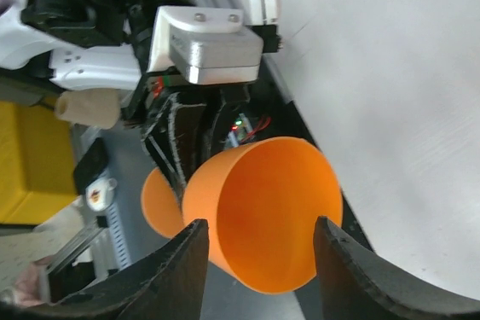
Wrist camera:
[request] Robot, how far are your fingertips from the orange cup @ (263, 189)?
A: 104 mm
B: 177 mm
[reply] A
